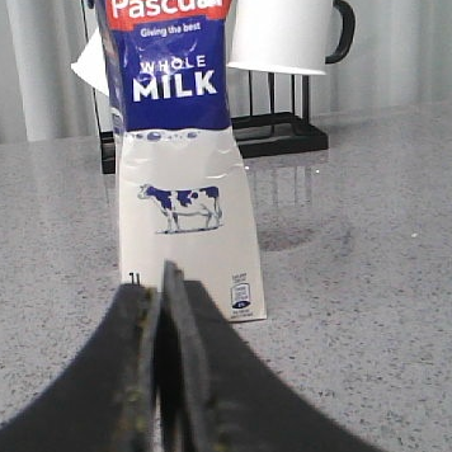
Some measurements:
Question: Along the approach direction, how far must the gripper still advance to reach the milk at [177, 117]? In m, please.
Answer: 0.172 metres

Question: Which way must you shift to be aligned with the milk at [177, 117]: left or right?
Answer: right

